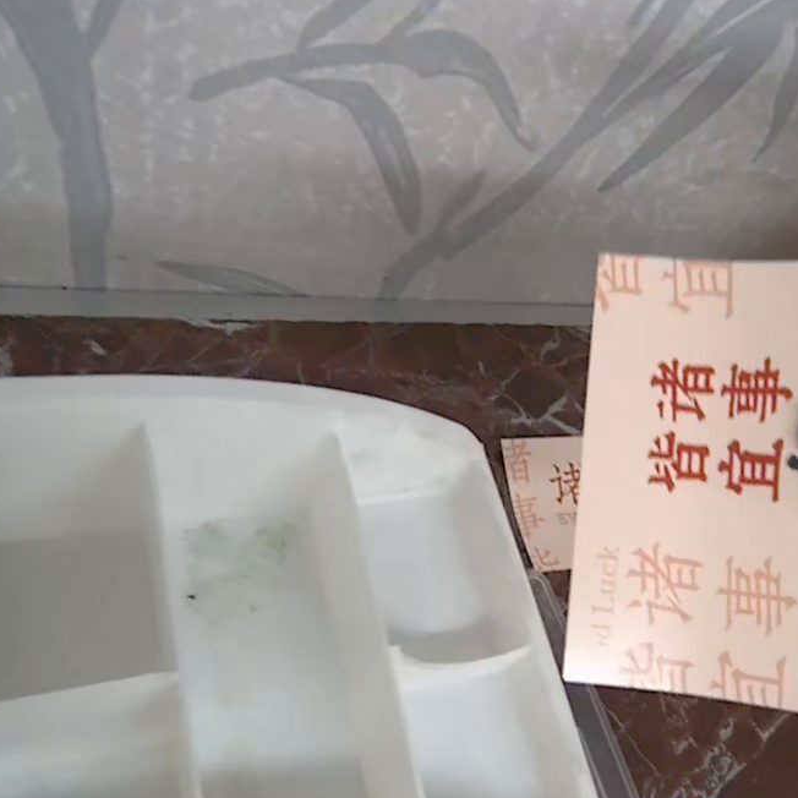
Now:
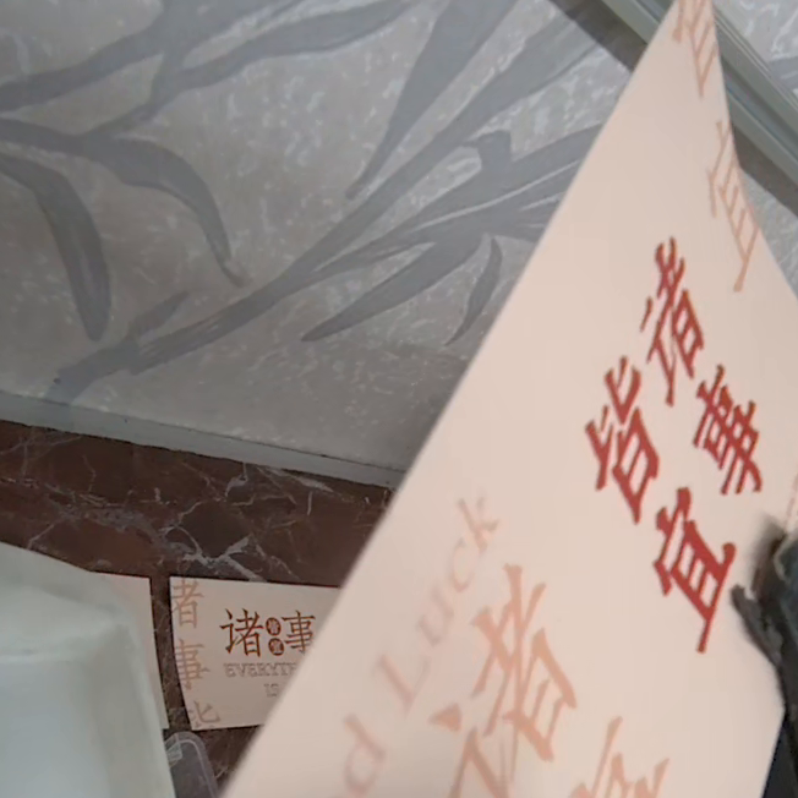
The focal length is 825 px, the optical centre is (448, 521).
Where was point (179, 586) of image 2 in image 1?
[510, 447]
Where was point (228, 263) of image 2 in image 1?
[520, 130]
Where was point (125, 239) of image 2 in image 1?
[427, 131]
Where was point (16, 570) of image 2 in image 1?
[393, 420]
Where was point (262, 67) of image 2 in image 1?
out of view
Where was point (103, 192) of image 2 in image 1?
[404, 91]
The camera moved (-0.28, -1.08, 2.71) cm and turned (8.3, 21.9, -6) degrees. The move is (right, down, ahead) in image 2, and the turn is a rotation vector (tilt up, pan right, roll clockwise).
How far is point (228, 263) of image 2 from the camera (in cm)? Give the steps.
In image 1: (520, 130)
Lens distortion: small, but non-square pixels can throw off triangulation
Depth ~ 50.6 cm
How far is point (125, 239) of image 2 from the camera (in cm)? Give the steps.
In image 1: (427, 131)
Lens distortion: small, but non-square pixels can throw off triangulation
Depth ~ 46.6 cm
